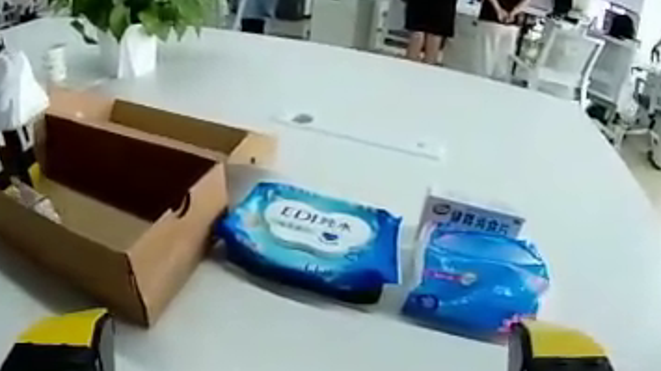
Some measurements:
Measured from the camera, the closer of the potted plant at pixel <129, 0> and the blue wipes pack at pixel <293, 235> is the blue wipes pack.
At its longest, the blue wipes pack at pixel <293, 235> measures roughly 0.174 meters.
